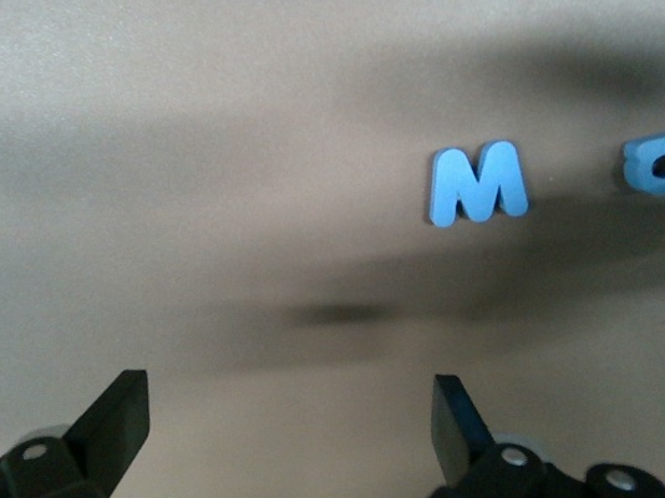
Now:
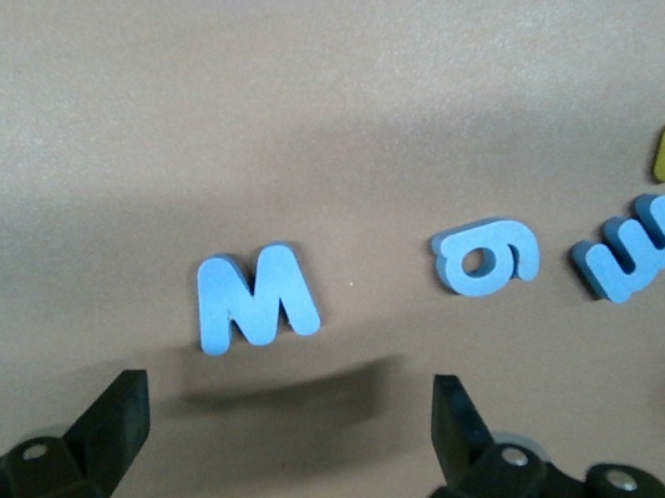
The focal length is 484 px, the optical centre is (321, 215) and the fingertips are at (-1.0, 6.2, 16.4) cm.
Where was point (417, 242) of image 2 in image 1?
[613, 146]
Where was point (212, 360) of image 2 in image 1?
[435, 232]
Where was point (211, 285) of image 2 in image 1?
[447, 171]
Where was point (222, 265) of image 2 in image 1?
[458, 155]
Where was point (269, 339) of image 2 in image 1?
[486, 218]
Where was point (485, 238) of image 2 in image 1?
out of view
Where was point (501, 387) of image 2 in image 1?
out of view
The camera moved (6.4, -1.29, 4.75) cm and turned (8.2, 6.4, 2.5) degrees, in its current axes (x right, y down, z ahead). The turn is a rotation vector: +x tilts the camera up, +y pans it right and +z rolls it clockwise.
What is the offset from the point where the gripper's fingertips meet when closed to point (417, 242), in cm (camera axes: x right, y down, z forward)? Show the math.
Same point in image 1: (613, 146)
Lens distortion: small
Without the rotation = (613, 146) rotated by (-8.2, -6.4, -2.5) degrees = (539, 207)
Disparity in x = 539 - 417 = 122 px
Pixels from centre = 539 - 321 = 218 px
Depth = (focal length · move right - pixels from centre · move ahead) / disparity = (484 · 6.4 - 218 · 4.75) / 122 = (3097.6 - 1035.5) / 122 = 2062.1 / 122 = 16.9 cm
Right of the camera = (x - centre x) · depth / focal length = (417 - 321) · 16.9 / 484 = 3.4 cm
Down from the camera = (y - centre y) · depth / focal length = (242 - 215) · 16.9 / 484 = 0.9 cm
From the fingertips = (right, down, depth) - fingertips = (3.4, 0.9, 16.9) - (-1.0, 6.2, 16.4) = (4.4, -5.3, 0.5) cm
Between the fingers? no
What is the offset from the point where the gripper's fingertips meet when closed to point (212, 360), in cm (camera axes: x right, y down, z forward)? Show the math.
Same point in image 1: (435, 232)
Lens distortion: small
Without the rotation = (435, 232) rotated by (-8.2, -6.4, -2.5) degrees = (382, 297)
Disparity in x = 382 - 212 = 170 px
Pixels from centre = 382 - 321 = 61 px
Depth = (focal length · move right - pixels from centre · move ahead) / disparity = (484 · 6.4 - 61 · 4.75) / 170 = (3097.6 - 289.75) / 170 = 2807.85 / 170 = 16.5 cm
Right of the camera = (x - centre x) · depth / focal length = (212 - 321) · 16.5 / 484 = -3.7 cm
Down from the camera = (y - centre y) · depth / focal length = (360 - 215) · 16.5 / 484 = 4.9 cm
From the fingertips = (right, down, depth) - fingertips = (-3.7, 4.9, 16.5) - (-1.0, 6.2, 16.4) = (-2.7, -1.3, 0.1) cm
Between the fingers? maybe
